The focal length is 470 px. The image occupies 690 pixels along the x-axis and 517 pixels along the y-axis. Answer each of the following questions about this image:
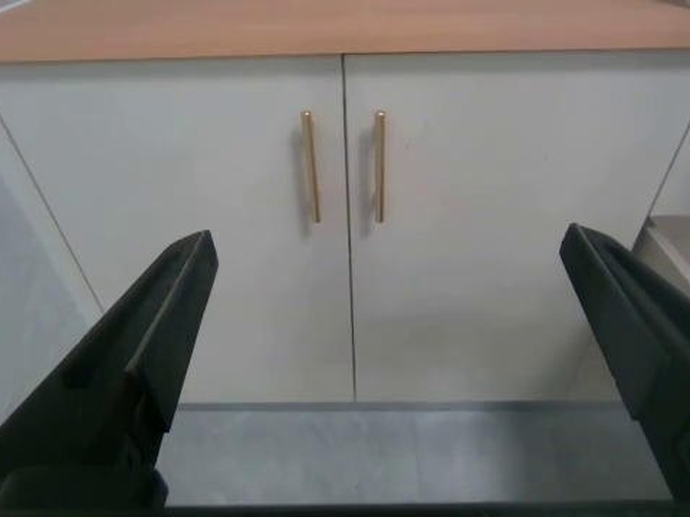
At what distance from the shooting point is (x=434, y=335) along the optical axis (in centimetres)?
79.5

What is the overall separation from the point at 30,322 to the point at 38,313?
1.8 cm

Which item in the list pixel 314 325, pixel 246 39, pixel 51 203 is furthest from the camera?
pixel 314 325

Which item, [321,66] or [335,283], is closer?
[321,66]

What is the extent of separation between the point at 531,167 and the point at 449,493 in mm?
628

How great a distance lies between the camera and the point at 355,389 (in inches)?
35.52

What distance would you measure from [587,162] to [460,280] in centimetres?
24.1

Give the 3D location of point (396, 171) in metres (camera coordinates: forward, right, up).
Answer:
(0.589, 0.065, 0.109)

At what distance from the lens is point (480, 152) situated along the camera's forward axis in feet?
1.87

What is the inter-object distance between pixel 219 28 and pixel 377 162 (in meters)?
0.23

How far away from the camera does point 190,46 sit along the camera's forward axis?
0.49 meters

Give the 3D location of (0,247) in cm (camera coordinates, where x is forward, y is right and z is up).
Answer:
(60.2, -44.2, 1.4)

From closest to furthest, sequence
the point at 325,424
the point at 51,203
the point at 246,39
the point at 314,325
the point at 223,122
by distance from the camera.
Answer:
the point at 246,39
the point at 223,122
the point at 51,203
the point at 314,325
the point at 325,424

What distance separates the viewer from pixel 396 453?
36.91 inches

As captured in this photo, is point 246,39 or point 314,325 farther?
point 314,325

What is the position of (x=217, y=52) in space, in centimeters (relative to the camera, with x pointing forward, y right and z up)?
(49.2, -13.3, 21.6)

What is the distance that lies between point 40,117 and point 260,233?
0.29 meters

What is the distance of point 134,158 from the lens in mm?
583

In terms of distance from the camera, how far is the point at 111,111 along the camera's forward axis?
1.784ft

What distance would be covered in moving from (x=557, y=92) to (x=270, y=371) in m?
0.64

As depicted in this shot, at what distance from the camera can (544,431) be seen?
95.7 centimetres

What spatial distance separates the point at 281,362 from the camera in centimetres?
84.2
